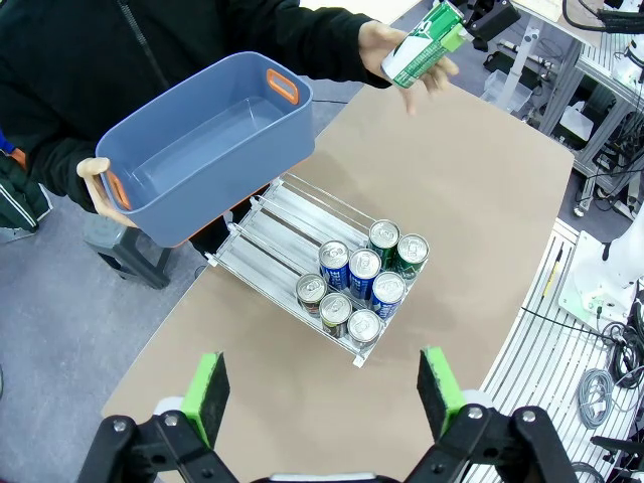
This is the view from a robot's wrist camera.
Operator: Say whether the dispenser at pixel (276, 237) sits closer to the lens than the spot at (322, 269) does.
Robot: no
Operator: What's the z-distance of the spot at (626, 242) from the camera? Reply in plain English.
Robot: The camera sees the spot at (626, 242) at a depth of 60.4 cm.
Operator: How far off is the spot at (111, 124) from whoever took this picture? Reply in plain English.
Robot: Relative to the camera, the spot at (111, 124) sits at a depth of 53.8 cm.
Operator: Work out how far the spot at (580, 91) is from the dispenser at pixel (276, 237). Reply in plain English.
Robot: A string stretched from the spot at (580, 91) to the dispenser at pixel (276, 237) would measure 202.4 cm.
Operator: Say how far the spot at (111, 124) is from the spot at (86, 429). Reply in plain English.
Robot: Between the spot at (111, 124) and the spot at (86, 429), the distance is 165.7 cm.
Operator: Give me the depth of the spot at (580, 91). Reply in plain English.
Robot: Judging by eye, the spot at (580, 91) is 160.8 cm from the camera.
